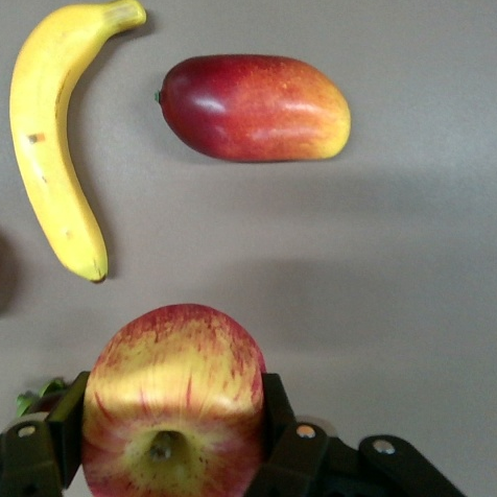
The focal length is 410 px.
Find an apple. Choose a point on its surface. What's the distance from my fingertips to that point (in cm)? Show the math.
Where the fingertips would meet: at (178, 403), depth ≈ 16.4 cm
Apple: at (173, 421), depth ≈ 11.6 cm
Forward = object depth - fingertip depth = 11.6 - 16.4 = -4.8 cm
Right of the fingertips ≈ 0.2 cm
Down from the fingertips ≈ -1.3 cm
Distance = √(forward² + right² + down²) = √((-4.8)² + 0.2² + (-1.3)²) = 5.0 cm
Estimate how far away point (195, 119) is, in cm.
24.3
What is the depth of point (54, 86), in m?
0.259
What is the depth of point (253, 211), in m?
0.302
